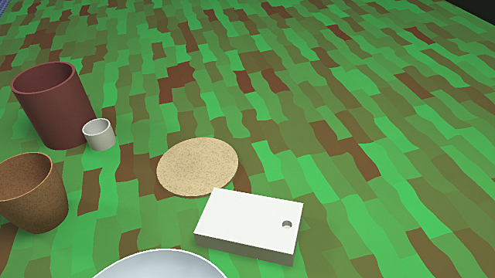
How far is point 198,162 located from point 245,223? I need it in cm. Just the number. 10.9
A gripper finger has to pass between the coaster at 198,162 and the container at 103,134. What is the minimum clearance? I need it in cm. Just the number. 7.1
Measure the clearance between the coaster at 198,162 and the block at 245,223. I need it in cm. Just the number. 0.9
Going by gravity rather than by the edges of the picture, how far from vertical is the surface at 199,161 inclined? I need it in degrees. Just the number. 90
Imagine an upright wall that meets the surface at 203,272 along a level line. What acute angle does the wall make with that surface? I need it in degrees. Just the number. 21
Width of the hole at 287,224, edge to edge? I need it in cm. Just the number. 0.9
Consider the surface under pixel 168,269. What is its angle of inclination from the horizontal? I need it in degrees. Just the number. 64
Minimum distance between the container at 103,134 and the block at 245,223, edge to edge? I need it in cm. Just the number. 15.8
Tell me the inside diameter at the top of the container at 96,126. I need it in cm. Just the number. 2.9
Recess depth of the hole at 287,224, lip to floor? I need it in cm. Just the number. 0.7
